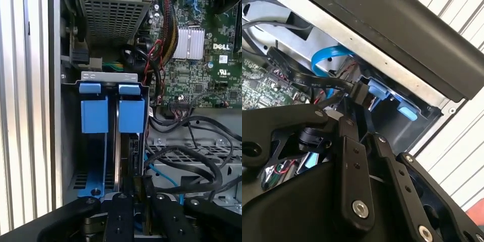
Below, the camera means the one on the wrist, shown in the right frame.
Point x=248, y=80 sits 28.4 centimetres from the camera.
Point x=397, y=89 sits 16.1 centimetres from the camera.
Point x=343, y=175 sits 7.6 centimetres from the camera.
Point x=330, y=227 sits 6.3 centimetres from the camera.
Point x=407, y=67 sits 14.1 centimetres from the camera.
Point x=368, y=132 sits 13.1 centimetres from the camera.
